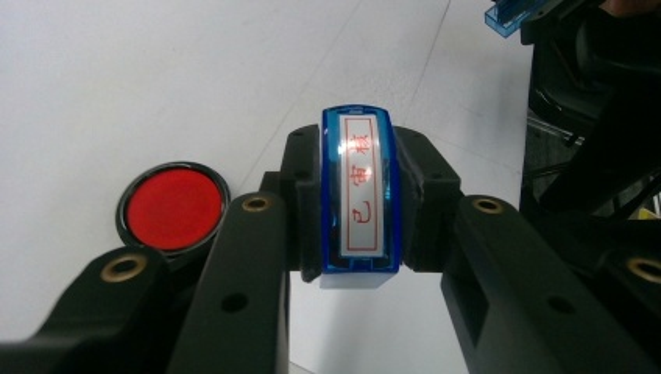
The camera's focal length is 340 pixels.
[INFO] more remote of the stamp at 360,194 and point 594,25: point 594,25
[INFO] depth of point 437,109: 30.5 cm
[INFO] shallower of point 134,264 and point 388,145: point 134,264
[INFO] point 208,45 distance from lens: 30.3 cm
